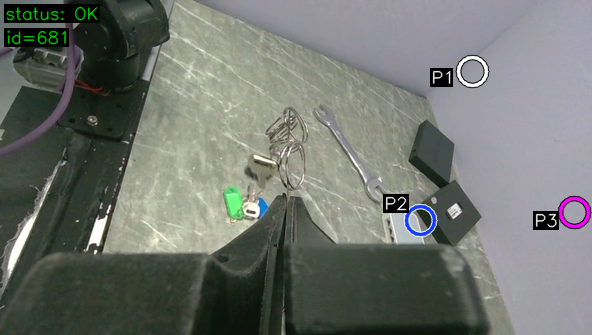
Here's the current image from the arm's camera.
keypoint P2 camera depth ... 60.0 centimetres.
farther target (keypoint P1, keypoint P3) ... Keypoint P1.
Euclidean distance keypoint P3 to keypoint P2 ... 26.3 centimetres.
